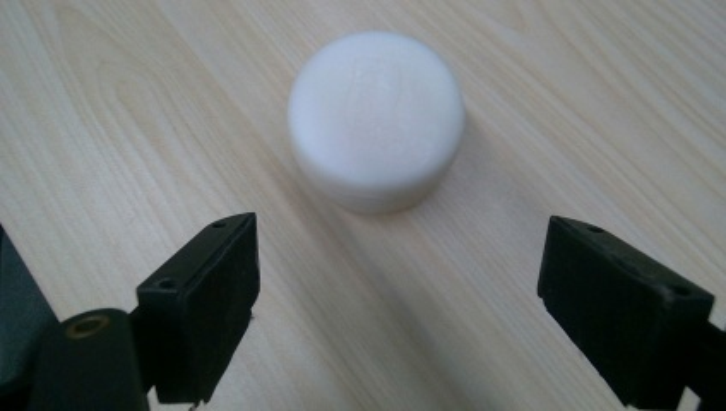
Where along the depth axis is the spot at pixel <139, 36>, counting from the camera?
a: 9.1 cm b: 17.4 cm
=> b
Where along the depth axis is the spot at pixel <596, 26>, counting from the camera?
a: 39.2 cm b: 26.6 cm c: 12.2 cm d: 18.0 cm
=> d
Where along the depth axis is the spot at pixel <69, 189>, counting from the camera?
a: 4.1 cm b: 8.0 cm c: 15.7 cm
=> c
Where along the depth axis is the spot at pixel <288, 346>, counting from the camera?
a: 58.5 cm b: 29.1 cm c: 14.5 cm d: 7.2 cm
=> c
